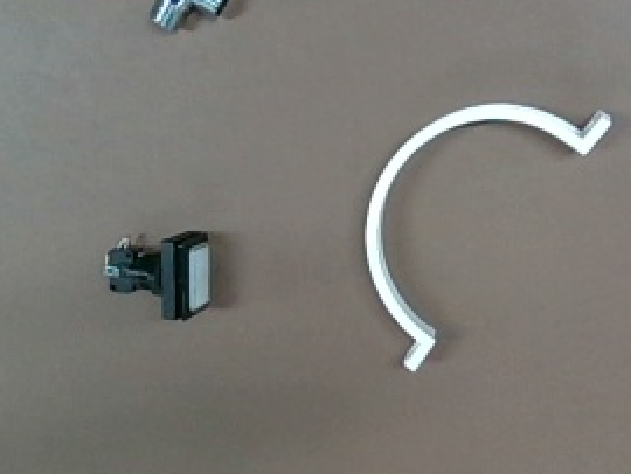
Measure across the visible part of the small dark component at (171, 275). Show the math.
True size ≈ 6.5 cm
Endpoints: (106, 275), (209, 275)
Apparent size = 209 - 106 = 103 px
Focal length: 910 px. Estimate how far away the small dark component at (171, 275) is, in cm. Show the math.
Depth = focal length * true size / apparent size = 910 * 6.5 / 103 = 57.4 cm
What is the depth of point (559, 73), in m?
0.554
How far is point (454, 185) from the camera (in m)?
0.567
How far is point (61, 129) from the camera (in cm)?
56.8
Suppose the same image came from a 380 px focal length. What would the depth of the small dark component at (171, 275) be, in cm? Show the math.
Depth = focal length * true size / apparent size = 380 * 6.5 / 103 = 24.0 cm
